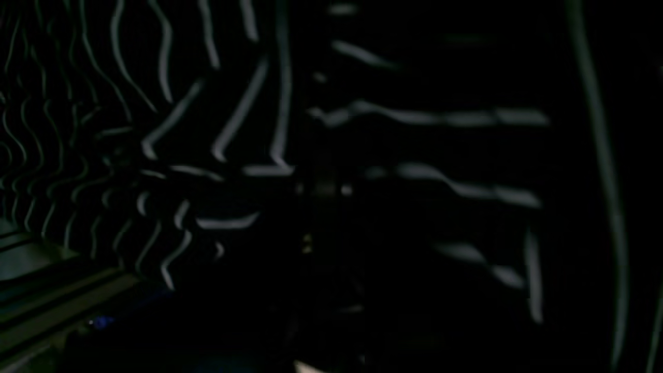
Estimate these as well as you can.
What's the distance from my viewpoint to pixel column 4, row 297? Measure in inches. Leave out the unit.
10.1
What is the distance between the camera and pixel column 60, row 318? Measure in inches. Leave out the unit.
11.6
Camera distance of pixel column 108, row 284? Measure in inches. Leave out the unit.
13.1
depth of pixel column 29, row 216
Measure in inches. Leave out the unit.
8.5
